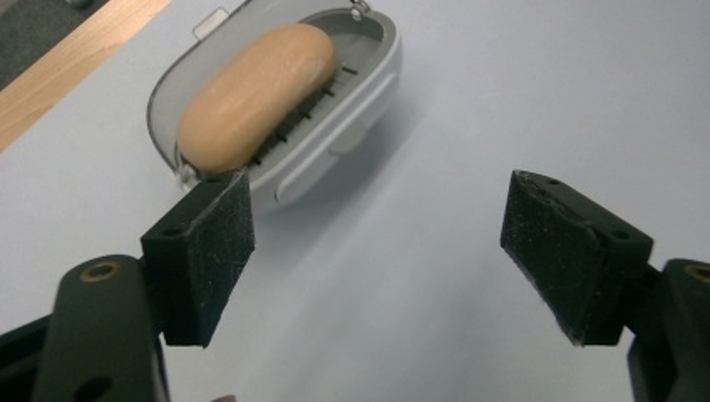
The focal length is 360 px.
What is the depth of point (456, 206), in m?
0.204
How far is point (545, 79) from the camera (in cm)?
22.2
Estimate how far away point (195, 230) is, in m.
0.074
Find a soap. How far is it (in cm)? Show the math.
Location: (285, 64)
Edges: (189, 162), (319, 29)
Size in the image = √((319 − 189)² + (162 − 29)²) = 186 px
Real size ≈ 8.7 cm
Distance = focal length × real size ÷ size in the image = 360 × 8.7 ÷ 186 = 16.8 cm
